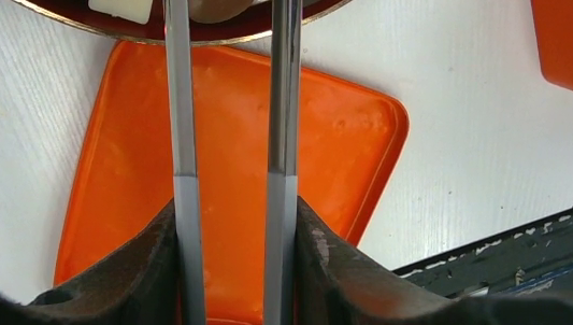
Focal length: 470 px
range to point 348,292 - 0.077 m
measured depth of point 31,126 - 0.227 m
point 115,208 range from camera - 0.261 m
lens-to-point 447,108 distance - 0.317 m
point 123,43 observed depth - 0.222 m
